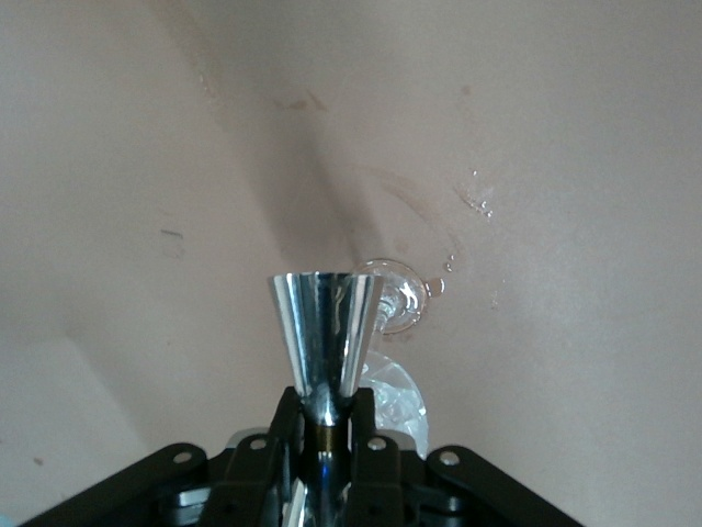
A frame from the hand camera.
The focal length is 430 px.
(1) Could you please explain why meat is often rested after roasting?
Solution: Resting lets the juices settle and thicken, so less liquid runs out when the meat is cut.
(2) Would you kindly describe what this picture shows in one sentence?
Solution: A black gripper holds a shiny, hourglass-shaped metal jigger over a light surface with marks and water droplets, with a clear glass item partly visible behind it.
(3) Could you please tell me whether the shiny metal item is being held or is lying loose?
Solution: It is being held between the black gripper's fingers.
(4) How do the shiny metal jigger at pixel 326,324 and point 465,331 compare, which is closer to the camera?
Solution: The shiny metal jigger at pixel 326,324.
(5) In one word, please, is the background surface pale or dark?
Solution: Pale
